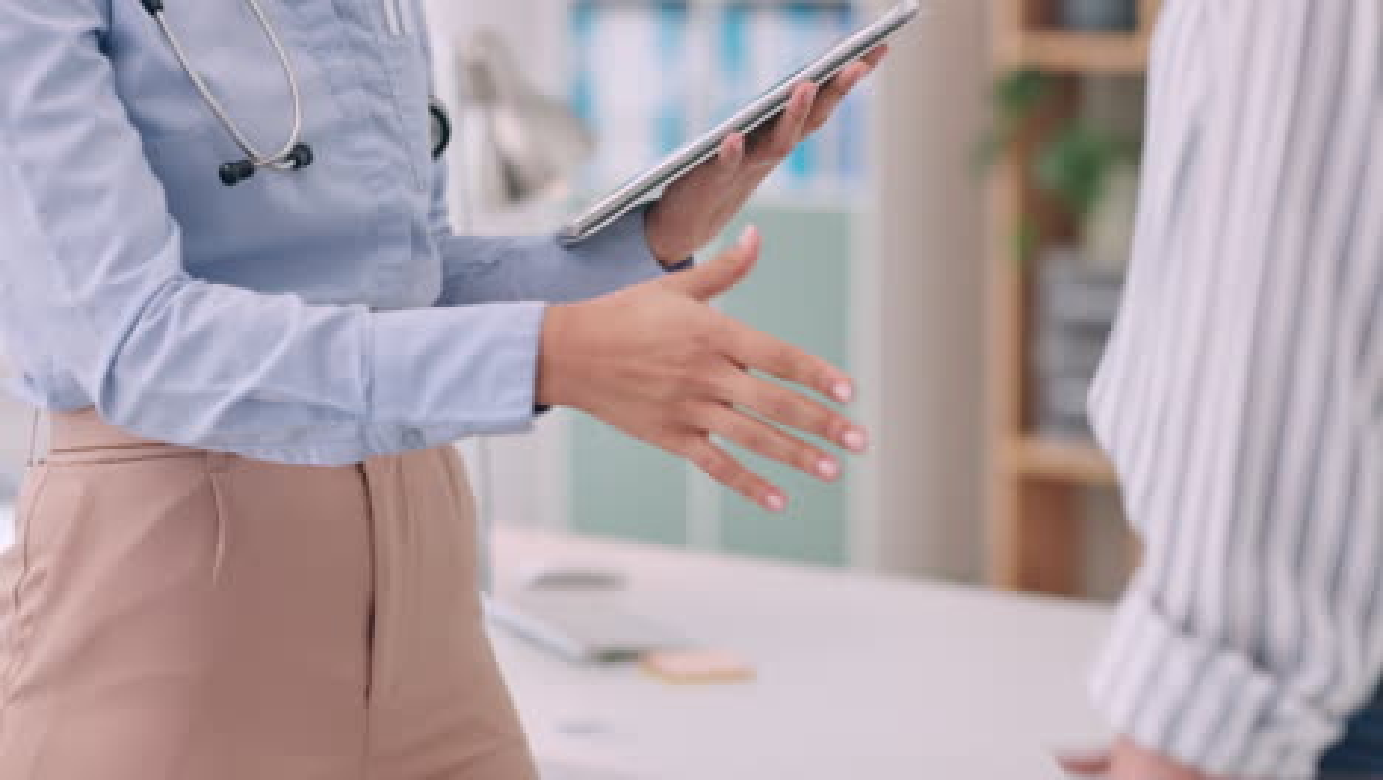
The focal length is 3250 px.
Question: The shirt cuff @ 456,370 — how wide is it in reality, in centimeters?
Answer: Best guess: 6.7 cm.

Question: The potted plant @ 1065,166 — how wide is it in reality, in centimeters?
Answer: Best guess: 17.9 cm.

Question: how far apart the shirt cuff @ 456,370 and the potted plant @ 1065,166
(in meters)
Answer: I'd say 2.370 m.

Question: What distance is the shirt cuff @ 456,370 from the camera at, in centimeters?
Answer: The depth is 173.3 cm.

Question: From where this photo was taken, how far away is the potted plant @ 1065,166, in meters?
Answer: Looks like 4.014 m.

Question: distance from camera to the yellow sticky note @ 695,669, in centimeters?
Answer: It's 250.1 cm away.

